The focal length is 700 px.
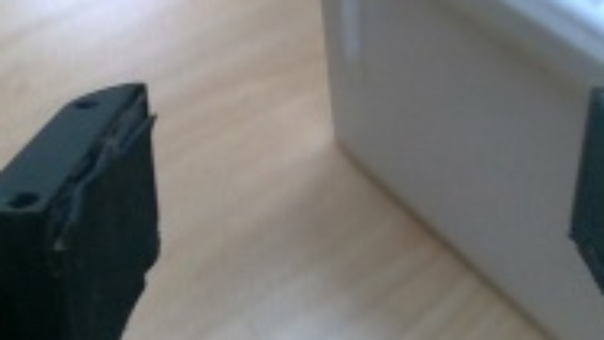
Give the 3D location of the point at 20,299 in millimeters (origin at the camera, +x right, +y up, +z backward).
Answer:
(-30, -14, -75)

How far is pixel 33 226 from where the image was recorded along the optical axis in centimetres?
7.3

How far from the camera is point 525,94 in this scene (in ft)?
0.55

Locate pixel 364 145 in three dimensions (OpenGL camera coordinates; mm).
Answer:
(24, 9, -262)

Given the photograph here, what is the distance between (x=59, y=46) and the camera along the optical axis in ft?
1.10

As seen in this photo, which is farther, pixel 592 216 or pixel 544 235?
pixel 544 235

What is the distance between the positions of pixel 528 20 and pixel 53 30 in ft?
0.87

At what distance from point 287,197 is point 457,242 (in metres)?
0.07

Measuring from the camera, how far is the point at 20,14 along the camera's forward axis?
352mm

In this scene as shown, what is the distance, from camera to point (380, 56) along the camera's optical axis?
21.3 centimetres

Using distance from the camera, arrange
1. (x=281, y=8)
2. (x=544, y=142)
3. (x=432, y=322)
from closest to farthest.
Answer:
(x=544, y=142) < (x=432, y=322) < (x=281, y=8)

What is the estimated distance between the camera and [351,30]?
0.22 m

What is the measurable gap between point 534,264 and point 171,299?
125 millimetres

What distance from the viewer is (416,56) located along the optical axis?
0.20 meters

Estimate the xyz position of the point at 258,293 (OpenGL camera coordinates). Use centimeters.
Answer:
(-1.5, -4.4, -25.1)

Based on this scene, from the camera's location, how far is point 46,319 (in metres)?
0.08

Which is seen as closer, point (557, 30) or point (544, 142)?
point (557, 30)

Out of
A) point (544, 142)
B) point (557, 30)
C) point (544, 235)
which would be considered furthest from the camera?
point (544, 235)

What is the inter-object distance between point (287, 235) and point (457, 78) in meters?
0.10

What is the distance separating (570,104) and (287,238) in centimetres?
13.3

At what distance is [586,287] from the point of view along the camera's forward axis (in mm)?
196

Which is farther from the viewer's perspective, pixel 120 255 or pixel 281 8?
pixel 281 8

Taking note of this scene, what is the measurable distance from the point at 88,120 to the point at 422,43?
0.389 ft
